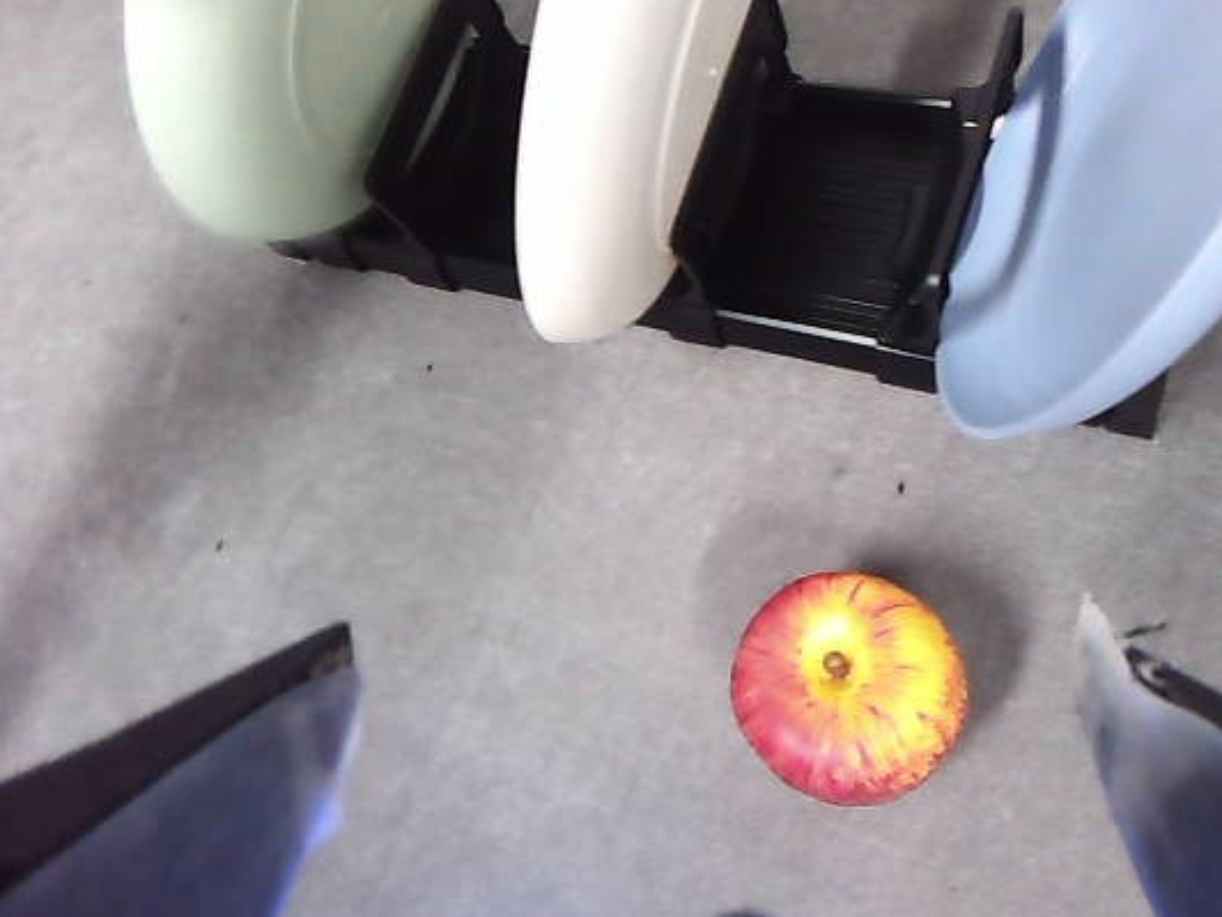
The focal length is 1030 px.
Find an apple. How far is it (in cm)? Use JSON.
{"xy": [848, 686], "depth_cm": 30.8}
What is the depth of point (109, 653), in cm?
46.1
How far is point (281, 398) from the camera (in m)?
0.477
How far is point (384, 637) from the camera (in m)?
0.424
